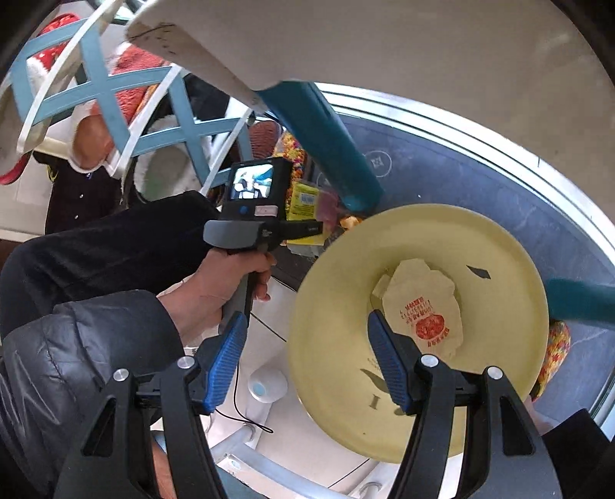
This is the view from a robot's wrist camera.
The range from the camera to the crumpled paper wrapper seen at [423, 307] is 26 centimeters.
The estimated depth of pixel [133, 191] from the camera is 34 centimeters.
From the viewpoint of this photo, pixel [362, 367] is 28 centimeters away.
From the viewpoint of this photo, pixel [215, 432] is 52 centimeters away.
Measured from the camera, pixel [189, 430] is 4 centimeters away.
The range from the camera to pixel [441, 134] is 37 centimeters.
